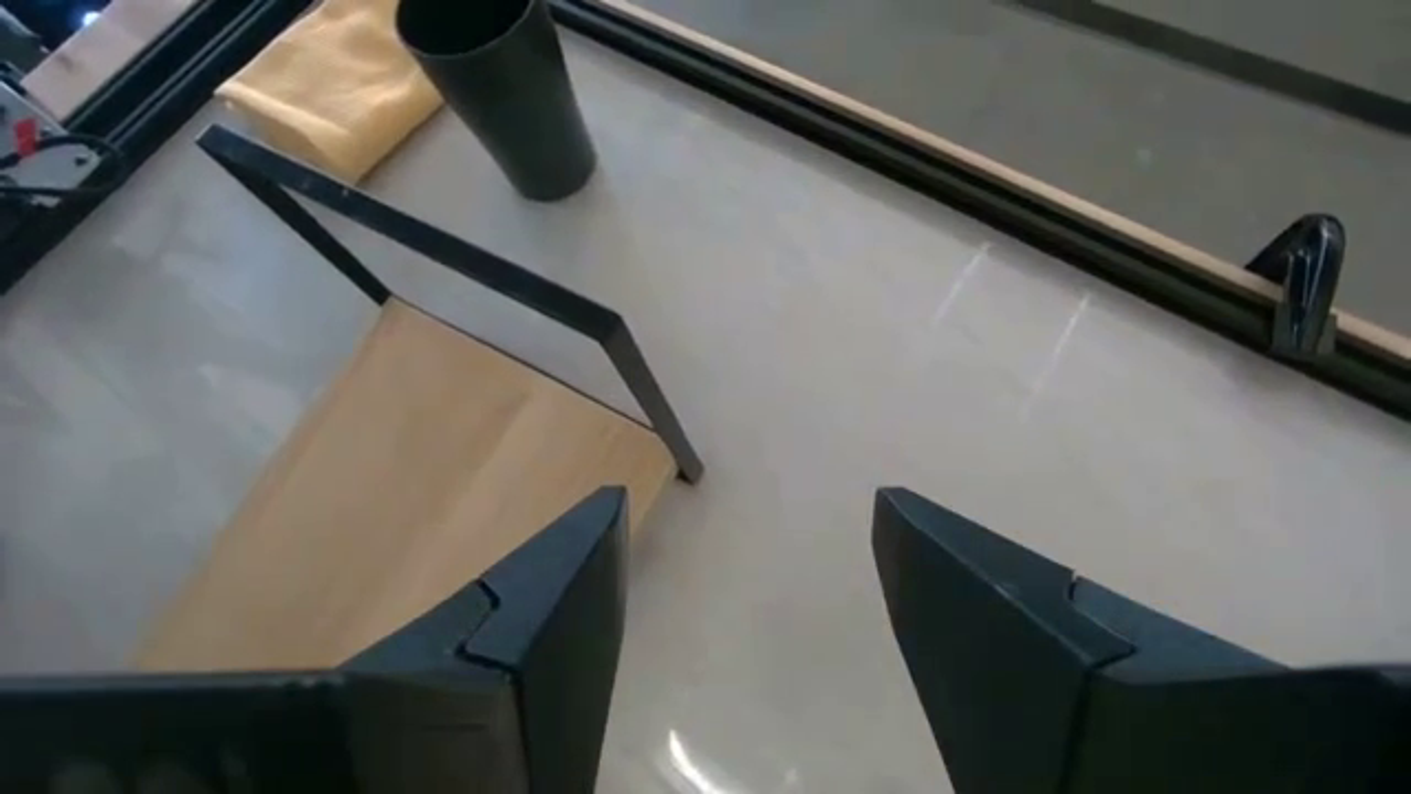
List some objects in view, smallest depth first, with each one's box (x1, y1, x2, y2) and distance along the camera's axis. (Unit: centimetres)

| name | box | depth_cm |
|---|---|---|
| black metal frame | [198, 126, 703, 483] | 27.1 |
| black clamp | [1246, 214, 1345, 360] | 34.7 |
| black cup | [397, 0, 595, 201] | 35.7 |
| wooden board | [137, 300, 675, 670] | 36.0 |
| black metal frame | [551, 0, 1411, 419] | 36.2 |
| yellow cloth | [216, 0, 441, 183] | 50.4 |
| black metal frame | [0, 0, 313, 293] | 55.0 |
| wooden board | [22, 0, 194, 119] | 58.3 |

